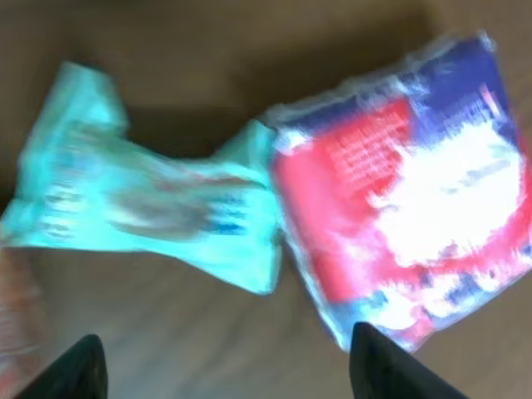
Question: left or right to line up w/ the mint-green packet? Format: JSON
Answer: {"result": "left"}

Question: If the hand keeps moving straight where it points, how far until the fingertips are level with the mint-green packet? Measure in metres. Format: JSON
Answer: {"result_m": 0.085}

